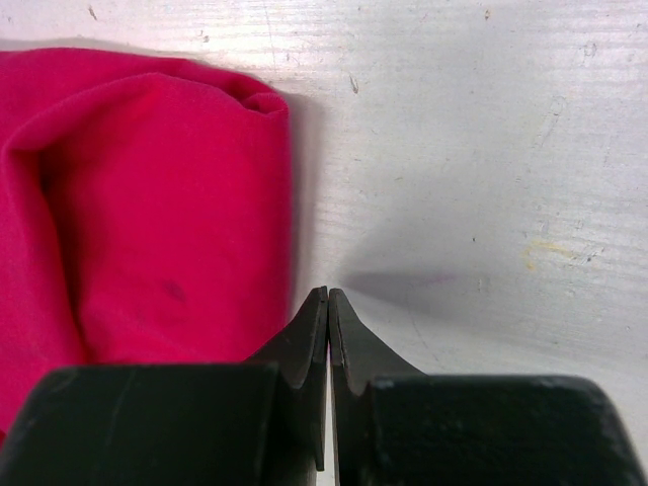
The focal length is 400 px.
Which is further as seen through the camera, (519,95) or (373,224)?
(373,224)

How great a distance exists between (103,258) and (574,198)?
7.03 inches

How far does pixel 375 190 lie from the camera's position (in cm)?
14.0

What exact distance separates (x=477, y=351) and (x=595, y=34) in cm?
10.7

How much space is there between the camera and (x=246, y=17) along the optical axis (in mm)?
131

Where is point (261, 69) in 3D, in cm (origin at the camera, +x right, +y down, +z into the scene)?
(-2.4, -6.2, 13.6)

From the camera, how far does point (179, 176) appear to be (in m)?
0.147

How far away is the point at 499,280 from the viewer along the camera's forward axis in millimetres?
137

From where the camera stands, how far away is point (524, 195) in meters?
0.124

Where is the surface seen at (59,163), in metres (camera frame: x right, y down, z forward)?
(-0.109, -0.034, 0.156)

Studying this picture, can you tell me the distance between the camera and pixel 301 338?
94 mm

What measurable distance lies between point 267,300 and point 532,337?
0.098 meters

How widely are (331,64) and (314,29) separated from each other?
12 millimetres

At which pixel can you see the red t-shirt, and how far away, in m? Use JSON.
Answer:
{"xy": [152, 203], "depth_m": 0.155}

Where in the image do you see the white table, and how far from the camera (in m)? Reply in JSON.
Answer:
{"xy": [486, 152], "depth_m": 0.123}

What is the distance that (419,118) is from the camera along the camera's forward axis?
0.125m

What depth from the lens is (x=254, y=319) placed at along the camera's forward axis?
0.512 feet

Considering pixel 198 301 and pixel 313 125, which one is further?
pixel 198 301

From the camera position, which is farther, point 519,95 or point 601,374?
point 601,374
